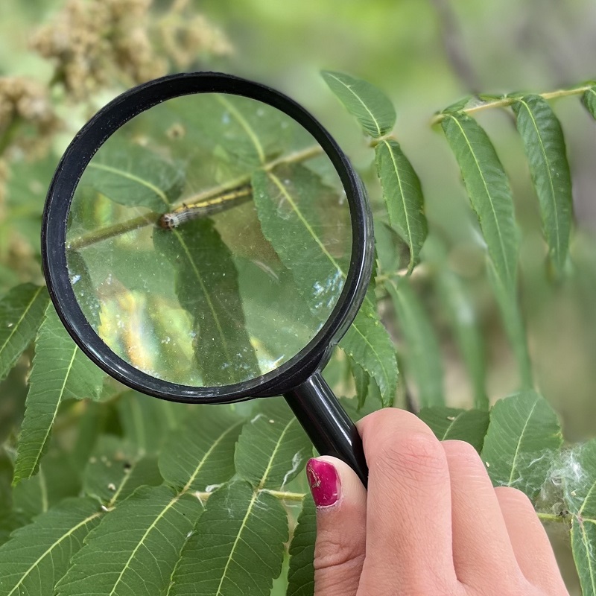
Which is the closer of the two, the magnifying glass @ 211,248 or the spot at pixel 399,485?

the spot at pixel 399,485

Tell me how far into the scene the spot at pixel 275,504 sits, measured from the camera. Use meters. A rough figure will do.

0.22 m

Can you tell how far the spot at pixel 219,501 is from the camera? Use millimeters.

218 mm

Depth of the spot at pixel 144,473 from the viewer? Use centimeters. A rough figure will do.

25 cm

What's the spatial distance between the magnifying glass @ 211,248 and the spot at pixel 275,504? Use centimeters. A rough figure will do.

7 cm

